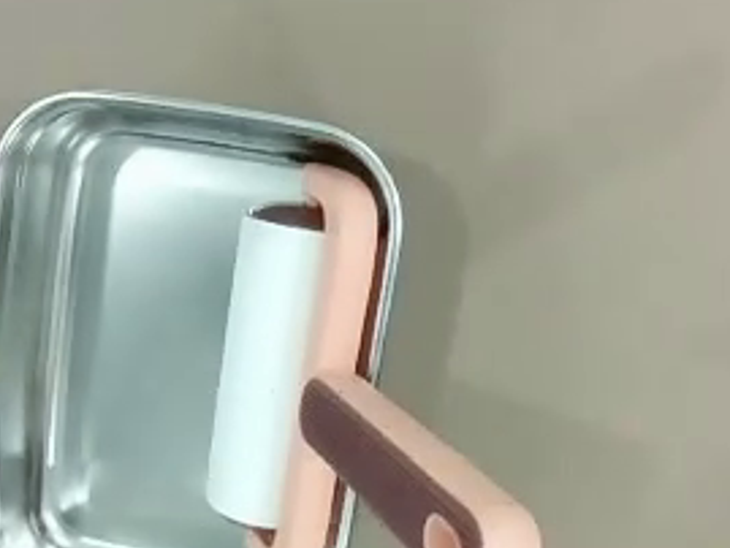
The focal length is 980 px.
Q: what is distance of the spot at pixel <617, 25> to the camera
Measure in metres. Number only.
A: 0.337
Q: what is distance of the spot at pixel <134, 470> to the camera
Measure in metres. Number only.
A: 0.360
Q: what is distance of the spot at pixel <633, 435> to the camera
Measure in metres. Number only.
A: 0.356
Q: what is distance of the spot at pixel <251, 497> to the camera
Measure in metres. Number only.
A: 0.310
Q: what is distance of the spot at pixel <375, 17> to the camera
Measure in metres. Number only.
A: 0.338
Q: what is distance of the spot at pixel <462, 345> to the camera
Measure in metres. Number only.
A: 0.352
